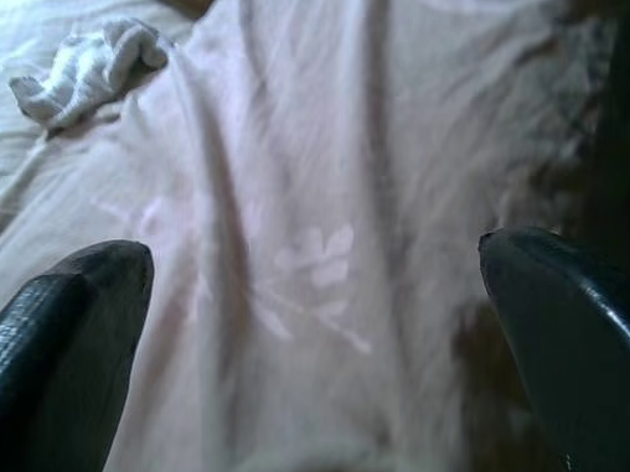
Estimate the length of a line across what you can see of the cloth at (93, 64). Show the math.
Real size ≈ 17.3 cm
Opposite edges: (23, 111), (150, 28)
Apparent size = √((150 − 23)² + (111 − 28)²) = 152 px
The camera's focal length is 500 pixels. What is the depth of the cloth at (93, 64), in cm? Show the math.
Depth = focal length × real size ÷ apparent size = 500 × 17.3 ÷ 152 = 56.9 cm
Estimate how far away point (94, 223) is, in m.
0.31
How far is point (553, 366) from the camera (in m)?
0.08
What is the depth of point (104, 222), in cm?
30.4
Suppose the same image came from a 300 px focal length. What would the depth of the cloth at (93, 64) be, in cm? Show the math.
Depth = focal length × real size ÷ apparent size = 300 × 17.3 ÷ 152 = 34.1 cm
